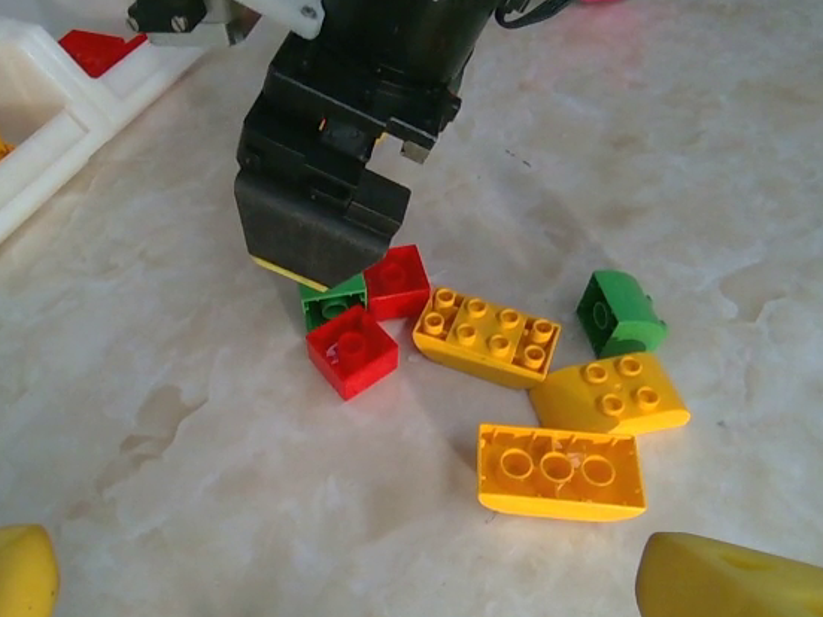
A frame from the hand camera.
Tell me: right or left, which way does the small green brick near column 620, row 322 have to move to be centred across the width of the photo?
left
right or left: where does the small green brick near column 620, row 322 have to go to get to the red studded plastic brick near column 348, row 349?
left
